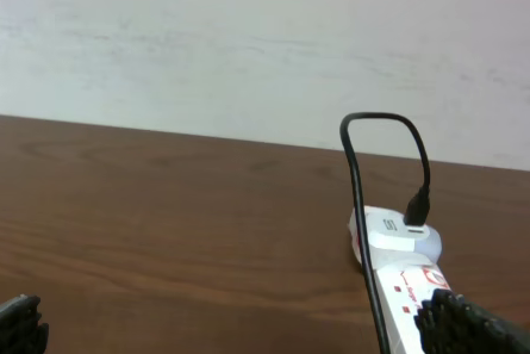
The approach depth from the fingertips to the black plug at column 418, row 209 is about 22cm.
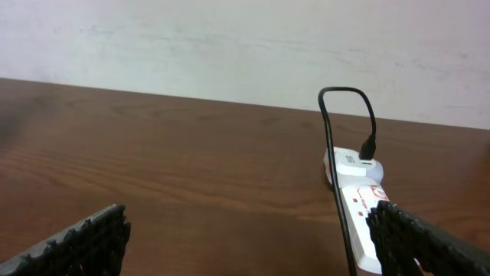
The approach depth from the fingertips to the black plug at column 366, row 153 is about 22cm.
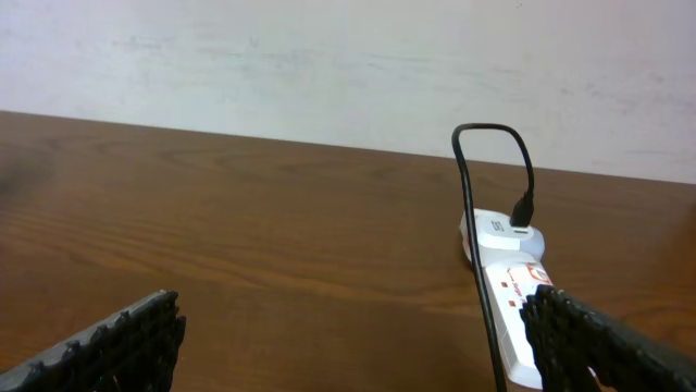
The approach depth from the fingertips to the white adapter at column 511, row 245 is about 20cm.
